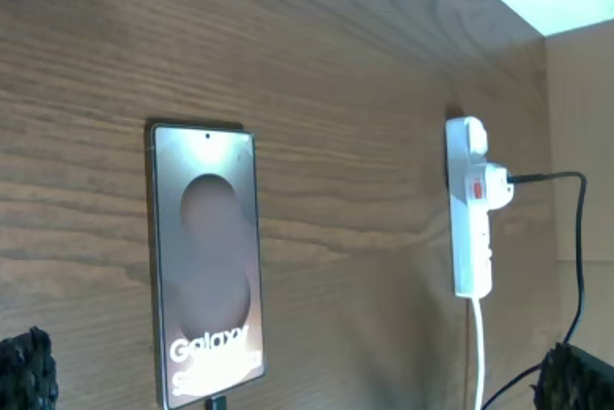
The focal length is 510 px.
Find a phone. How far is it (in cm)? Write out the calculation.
Pixel: (202, 160)
Endpoints: (199, 126), (212, 395)
Apparent size = sqrt((212 - 199)**2 + (395 - 126)**2) = 269 px
Physical size ~ 16.1 cm
Distance from the camera = focal length * physical size / apparent size = 510 * 16.1 / 269 = 30.5 cm
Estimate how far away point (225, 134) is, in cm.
32.3
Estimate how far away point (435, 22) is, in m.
0.588
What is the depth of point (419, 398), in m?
0.510
